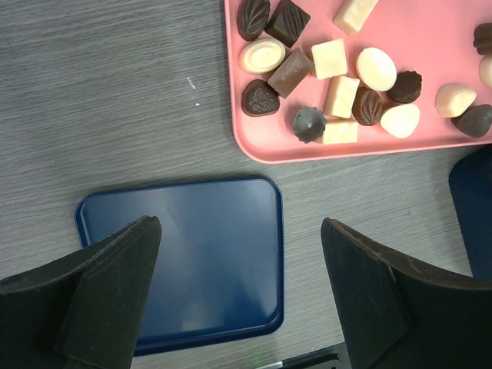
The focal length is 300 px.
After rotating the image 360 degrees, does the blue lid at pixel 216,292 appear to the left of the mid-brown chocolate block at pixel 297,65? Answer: Yes.
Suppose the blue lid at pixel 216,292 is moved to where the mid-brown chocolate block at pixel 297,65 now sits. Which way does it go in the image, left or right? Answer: Right.
